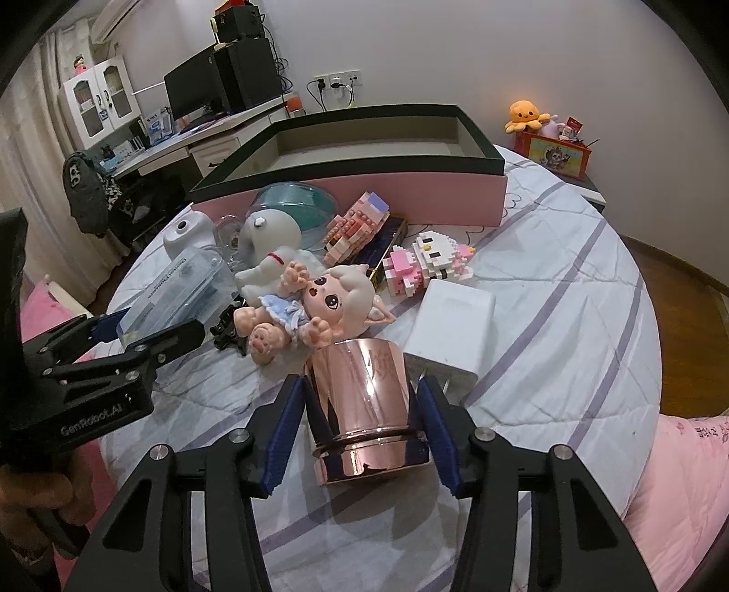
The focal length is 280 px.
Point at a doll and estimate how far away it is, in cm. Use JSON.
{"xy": [332, 307], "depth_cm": 14.0}
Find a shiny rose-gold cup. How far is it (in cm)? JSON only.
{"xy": [360, 397], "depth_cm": 9.4}
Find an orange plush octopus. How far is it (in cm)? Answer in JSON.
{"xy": [525, 116], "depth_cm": 78.0}
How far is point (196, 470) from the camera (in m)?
0.060
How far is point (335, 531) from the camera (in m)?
0.094
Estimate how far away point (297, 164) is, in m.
0.342
